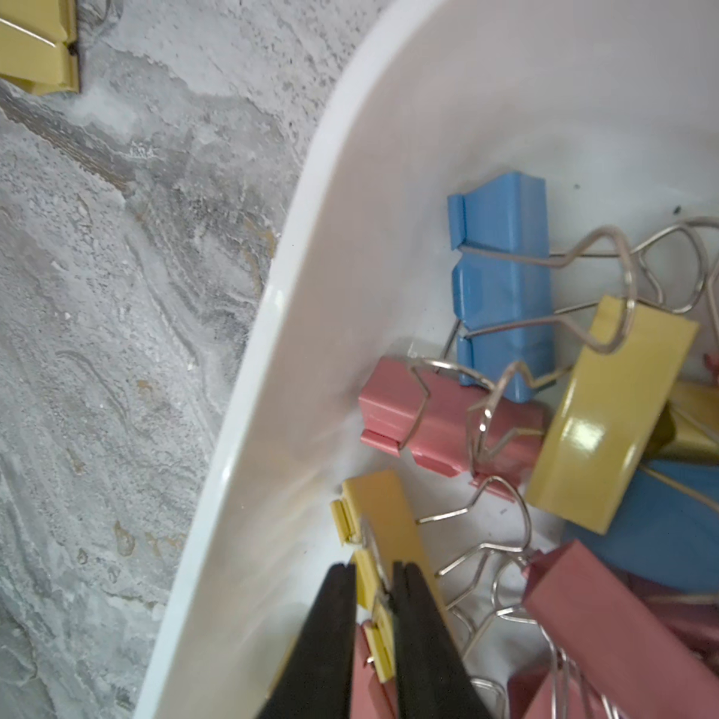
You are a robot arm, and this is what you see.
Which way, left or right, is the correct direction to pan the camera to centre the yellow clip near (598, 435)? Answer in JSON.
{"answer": "right"}
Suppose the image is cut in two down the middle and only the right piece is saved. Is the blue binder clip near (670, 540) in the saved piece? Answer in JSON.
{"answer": "yes"}
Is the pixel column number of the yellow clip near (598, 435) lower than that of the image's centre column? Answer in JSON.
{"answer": "no"}
